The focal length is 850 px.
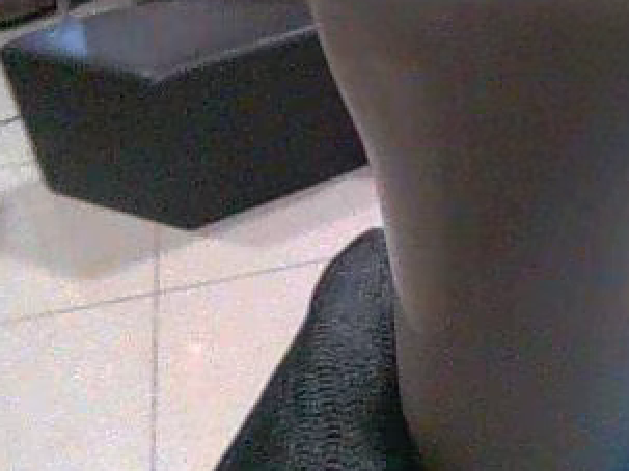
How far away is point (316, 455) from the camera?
6.0 centimetres

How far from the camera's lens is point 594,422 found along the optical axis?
5.7 cm

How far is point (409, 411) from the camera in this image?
0.061 metres

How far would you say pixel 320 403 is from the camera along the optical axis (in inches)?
2.46

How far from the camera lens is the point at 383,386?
0.062 metres

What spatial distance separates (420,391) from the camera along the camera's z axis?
59 mm
